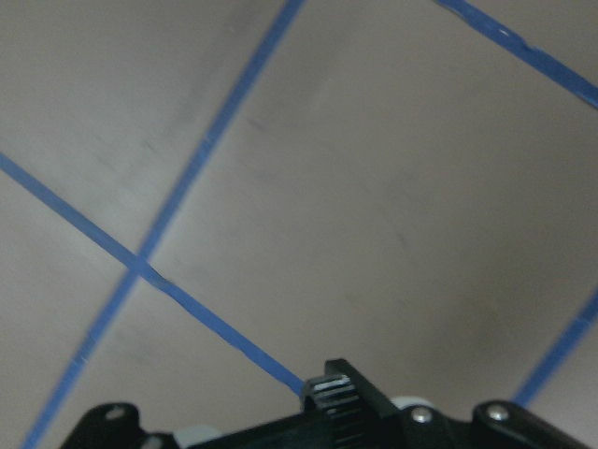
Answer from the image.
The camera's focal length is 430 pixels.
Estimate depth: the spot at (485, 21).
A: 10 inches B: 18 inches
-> A
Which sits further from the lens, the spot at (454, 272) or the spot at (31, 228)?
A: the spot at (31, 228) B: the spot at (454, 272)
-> A
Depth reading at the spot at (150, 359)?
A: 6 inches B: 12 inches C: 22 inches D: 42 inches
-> B
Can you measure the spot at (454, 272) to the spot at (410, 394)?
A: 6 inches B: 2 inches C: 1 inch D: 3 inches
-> D
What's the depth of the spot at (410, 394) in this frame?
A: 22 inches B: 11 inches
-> B
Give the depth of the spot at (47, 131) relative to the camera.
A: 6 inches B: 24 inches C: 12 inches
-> C
